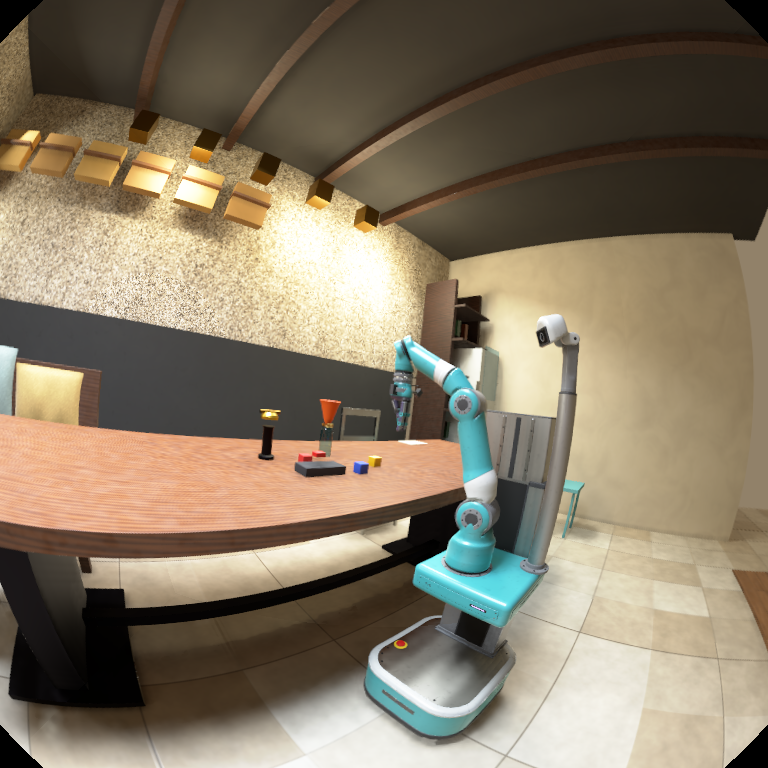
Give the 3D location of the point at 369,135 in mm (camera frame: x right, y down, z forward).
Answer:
(-130, -2234, 2153)

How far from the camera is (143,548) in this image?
410 millimetres

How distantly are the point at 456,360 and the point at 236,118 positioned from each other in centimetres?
365.2

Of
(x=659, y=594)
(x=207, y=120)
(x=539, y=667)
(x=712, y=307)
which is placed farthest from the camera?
(x=712, y=307)

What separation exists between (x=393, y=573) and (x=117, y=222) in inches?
132.15

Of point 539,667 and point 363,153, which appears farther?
point 363,153

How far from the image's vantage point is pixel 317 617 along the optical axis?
3.930 ft

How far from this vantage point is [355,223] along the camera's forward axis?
292.2 cm

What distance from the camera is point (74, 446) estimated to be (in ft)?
2.211

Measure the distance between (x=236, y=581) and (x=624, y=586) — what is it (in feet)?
8.228

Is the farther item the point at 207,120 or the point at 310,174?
the point at 310,174

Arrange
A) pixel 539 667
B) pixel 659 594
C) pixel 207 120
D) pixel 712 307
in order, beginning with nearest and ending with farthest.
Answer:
pixel 539 667, pixel 659 594, pixel 207 120, pixel 712 307

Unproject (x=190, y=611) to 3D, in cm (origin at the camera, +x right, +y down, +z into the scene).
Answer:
(-77.2, 90.8, 82.5)

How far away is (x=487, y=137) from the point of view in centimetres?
195.8

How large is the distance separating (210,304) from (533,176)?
10.144 feet

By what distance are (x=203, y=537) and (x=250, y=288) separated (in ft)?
8.148

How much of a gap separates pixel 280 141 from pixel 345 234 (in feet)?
4.268

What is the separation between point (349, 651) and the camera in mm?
986

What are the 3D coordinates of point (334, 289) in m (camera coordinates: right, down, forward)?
(-0.527, -1.007, 3.163)

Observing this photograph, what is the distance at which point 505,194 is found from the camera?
270.9 cm

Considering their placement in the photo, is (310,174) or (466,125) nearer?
(466,125)

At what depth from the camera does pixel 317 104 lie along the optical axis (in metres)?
1.770

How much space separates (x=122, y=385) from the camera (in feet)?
5.796
